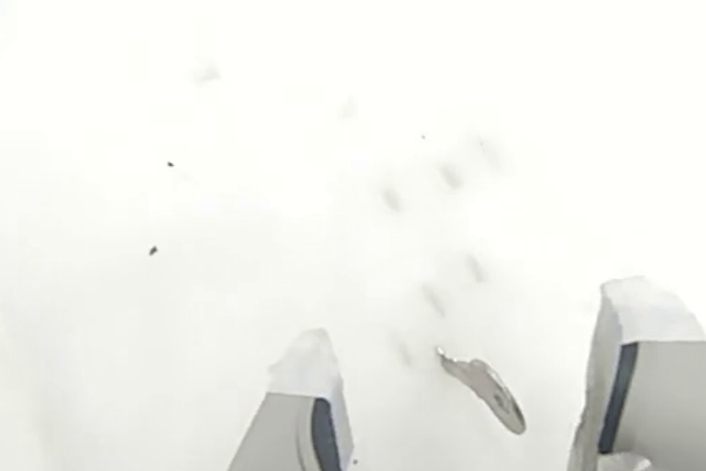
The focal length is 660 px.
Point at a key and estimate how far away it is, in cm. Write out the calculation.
Location: (484, 390)
Edge pixels: (454, 356), (526, 423)
Size in pixels = √((526 − 454)² + (423 − 356)²) = 98 px
True size ≈ 2.5 cm
Distance from the camera = focal length × true size / size in pixels = 660 × 2.5 / 98 = 16.8 cm
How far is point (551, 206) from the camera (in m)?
0.183
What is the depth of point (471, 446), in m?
0.164
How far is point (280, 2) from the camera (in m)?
0.195
